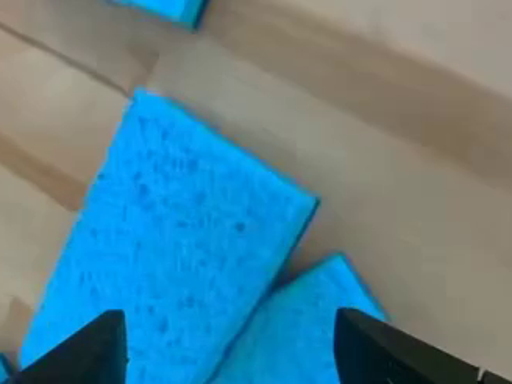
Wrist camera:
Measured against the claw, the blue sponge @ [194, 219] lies left.
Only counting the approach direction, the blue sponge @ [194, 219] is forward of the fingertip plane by 4.1 centimetres.
